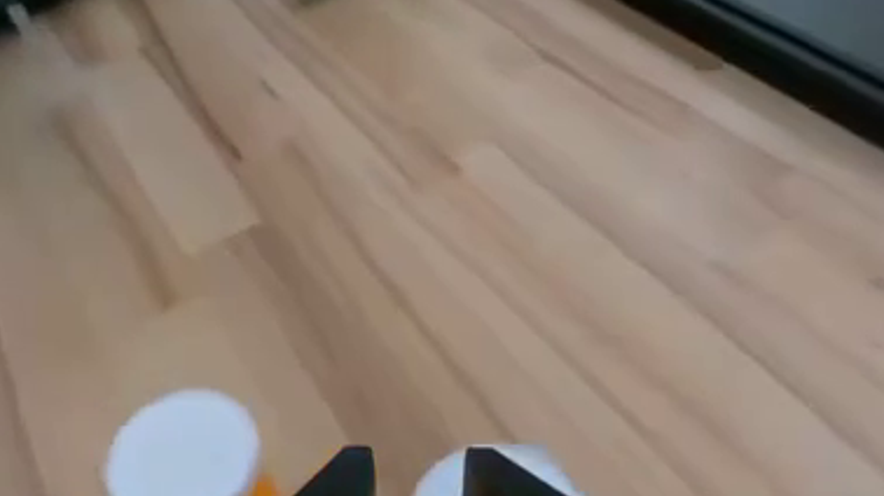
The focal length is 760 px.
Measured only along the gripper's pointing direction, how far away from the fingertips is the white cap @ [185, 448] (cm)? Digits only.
9.8

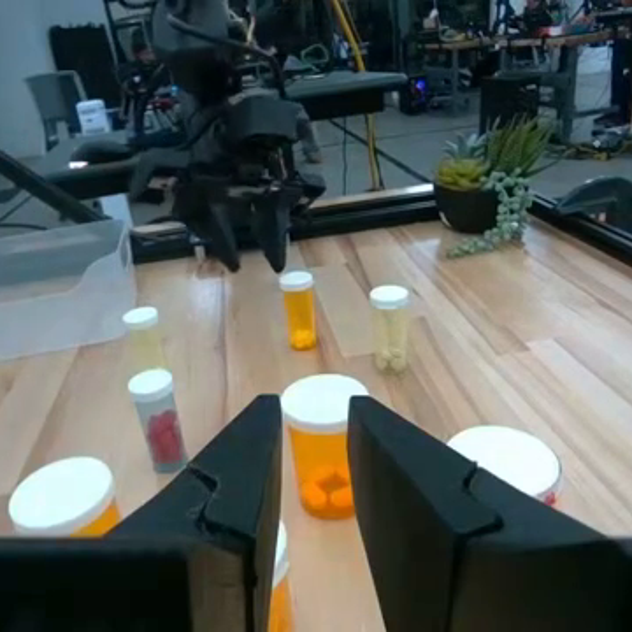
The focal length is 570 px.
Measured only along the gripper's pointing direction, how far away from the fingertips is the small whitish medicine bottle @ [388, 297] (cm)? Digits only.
28.7

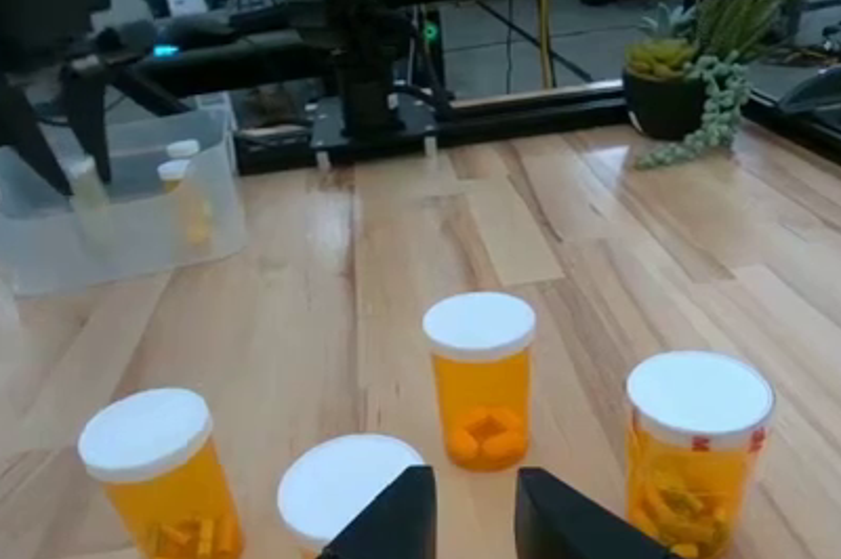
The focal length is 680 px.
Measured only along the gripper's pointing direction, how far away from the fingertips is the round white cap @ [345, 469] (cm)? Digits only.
8.6

